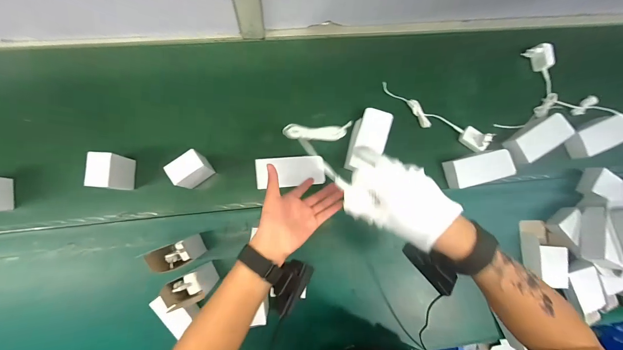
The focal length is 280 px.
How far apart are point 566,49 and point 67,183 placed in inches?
63.41

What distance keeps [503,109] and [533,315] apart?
0.585 meters

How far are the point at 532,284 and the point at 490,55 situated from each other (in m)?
0.605

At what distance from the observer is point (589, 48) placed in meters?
0.914

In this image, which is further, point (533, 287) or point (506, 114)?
point (506, 114)

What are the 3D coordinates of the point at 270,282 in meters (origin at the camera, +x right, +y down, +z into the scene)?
(-0.053, 0.139, 0.361)

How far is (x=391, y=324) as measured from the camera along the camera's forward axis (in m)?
0.618

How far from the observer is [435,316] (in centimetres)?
78.4

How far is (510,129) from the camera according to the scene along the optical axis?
2.339ft

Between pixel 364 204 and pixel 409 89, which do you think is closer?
pixel 364 204

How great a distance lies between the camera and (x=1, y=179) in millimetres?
558

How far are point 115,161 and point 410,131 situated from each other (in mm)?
641

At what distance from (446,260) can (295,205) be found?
8.25 inches

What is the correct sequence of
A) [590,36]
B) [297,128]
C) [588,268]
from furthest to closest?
[590,36] > [588,268] > [297,128]

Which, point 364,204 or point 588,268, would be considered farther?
point 588,268

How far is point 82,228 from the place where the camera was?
622 mm

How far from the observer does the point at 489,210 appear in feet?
2.270

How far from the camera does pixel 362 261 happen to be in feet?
2.206

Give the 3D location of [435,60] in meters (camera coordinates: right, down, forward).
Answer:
(0.310, -0.284, 0.695)

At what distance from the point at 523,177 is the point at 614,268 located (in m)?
0.248

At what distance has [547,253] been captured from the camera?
648 mm

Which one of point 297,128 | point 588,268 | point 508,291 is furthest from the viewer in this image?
point 588,268

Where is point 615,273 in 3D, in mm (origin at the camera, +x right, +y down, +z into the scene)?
(656, 213, 602)
